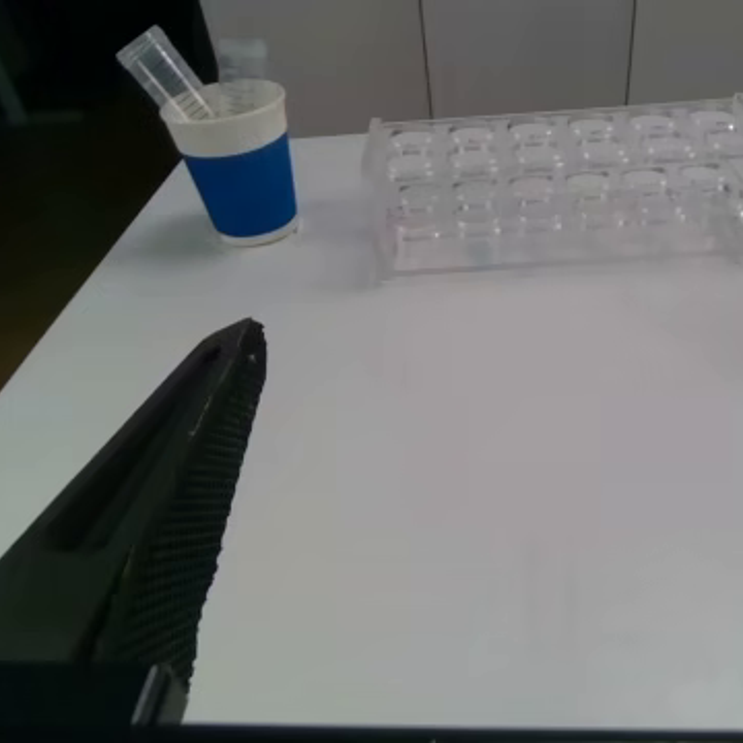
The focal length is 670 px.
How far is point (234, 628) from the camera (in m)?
0.244
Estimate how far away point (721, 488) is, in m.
0.277
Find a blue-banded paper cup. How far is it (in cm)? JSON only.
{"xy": [232, 147], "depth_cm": 40.8}
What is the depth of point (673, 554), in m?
0.255
